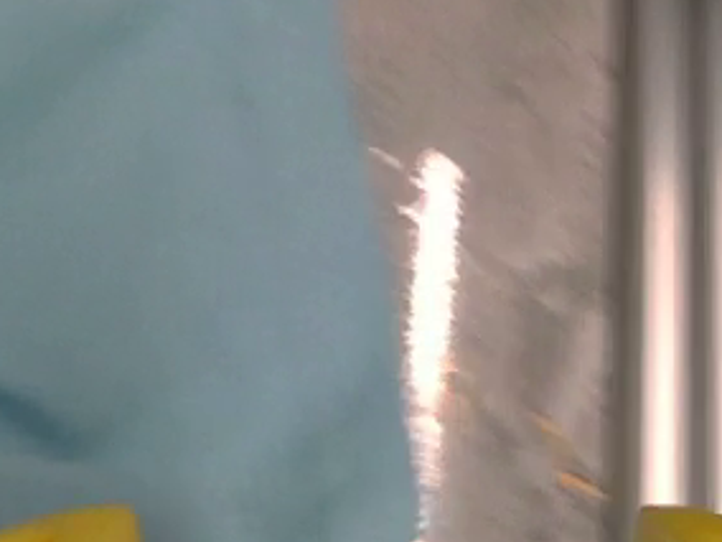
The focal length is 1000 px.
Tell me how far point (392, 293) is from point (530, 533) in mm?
55

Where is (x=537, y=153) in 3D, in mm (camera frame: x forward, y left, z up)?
(222, -40, 26)

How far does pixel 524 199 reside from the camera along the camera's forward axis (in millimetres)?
219

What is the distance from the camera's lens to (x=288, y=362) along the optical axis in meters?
0.20

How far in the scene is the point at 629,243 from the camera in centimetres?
22.5

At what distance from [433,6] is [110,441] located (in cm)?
11.6

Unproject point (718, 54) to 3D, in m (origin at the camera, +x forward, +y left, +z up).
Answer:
(0.244, -0.089, 0.054)

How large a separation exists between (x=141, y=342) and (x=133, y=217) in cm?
2.4

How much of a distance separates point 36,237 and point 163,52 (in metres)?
0.05

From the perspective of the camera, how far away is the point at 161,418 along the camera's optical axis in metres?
0.19

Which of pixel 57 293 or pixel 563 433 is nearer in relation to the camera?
pixel 57 293

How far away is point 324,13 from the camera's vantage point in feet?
0.70

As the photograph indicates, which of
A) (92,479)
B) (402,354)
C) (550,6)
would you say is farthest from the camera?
(550,6)

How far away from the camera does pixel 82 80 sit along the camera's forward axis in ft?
0.64

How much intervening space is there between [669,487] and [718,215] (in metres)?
0.07

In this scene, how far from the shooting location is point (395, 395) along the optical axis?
0.20m

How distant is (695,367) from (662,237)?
0.03 meters

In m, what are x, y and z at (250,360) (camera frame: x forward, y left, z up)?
(0.193, 0.021, -0.017)

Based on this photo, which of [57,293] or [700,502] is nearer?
[57,293]

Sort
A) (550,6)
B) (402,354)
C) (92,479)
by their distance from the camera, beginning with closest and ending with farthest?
(92,479) < (402,354) < (550,6)

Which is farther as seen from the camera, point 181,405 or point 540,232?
point 540,232

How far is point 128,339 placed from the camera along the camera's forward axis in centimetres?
18.7

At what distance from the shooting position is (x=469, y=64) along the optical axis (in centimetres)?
22.2
